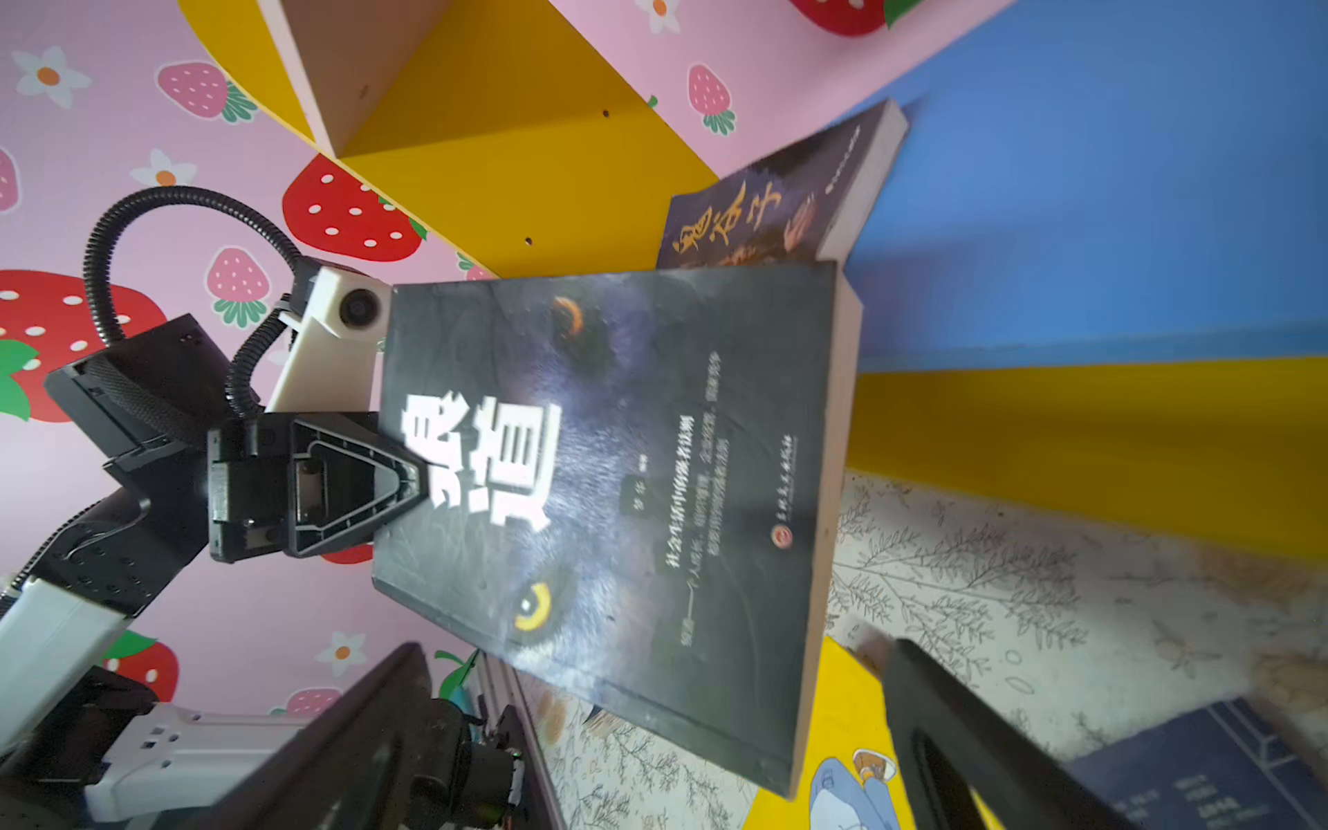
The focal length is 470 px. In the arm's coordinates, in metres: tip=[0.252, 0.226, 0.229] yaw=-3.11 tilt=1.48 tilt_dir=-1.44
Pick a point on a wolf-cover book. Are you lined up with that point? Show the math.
Wolf-cover book: at (624, 503)
Going straight down, the gripper lands at: (860, 772)
Error right in the image ≈ -0.025 m
Error up in the image ≈ 0.068 m
Image right, in the arm's axes = (cos(yaw), sin(yaw)) = (cos(-3.11), sin(-3.11)) = (-1.000, -0.032)
Image up, in the arm's axes = (-sin(yaw), cos(yaw)) = (0.032, -1.000)
Move = error right × image right + error up × image up = -0.025 × (-1.000, -0.032) + 0.068 × (0.032, -1.000) = (0.027, -0.067) m
New position = tip + move = (0.252, 0.226) + (0.027, -0.067) = (0.279, 0.159) m
Length of the move = √(0.027² + (-0.067)²) = 0.072 m
Lined up (within 0.02 m)? 0.072 ≥ 0.02, so no
